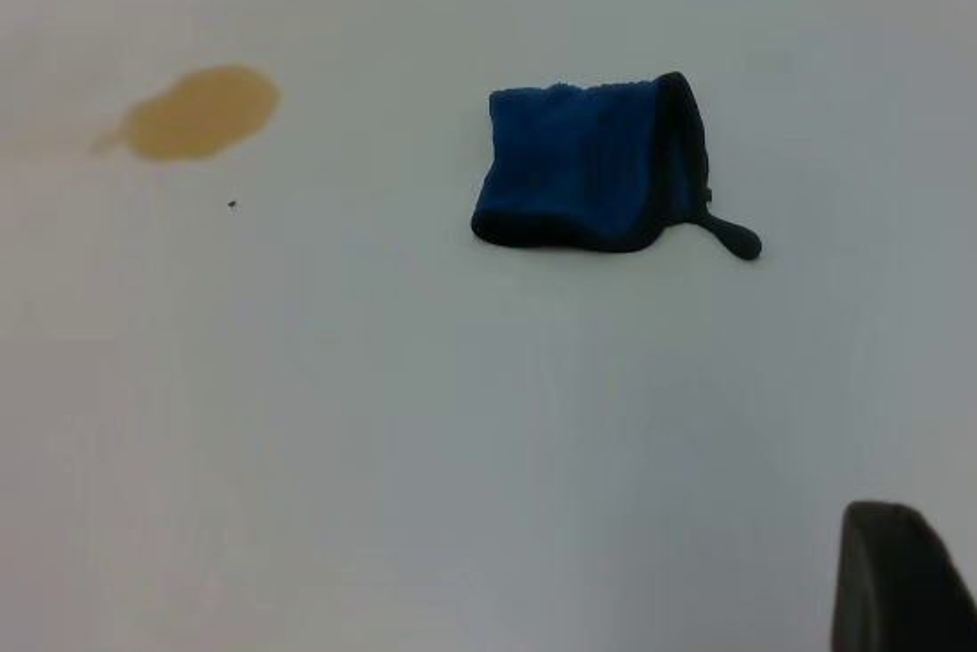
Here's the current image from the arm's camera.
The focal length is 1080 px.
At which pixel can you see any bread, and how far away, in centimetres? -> Not visible
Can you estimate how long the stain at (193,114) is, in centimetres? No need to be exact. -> Around 9 cm
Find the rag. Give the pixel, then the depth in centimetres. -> (588,170), 57 cm
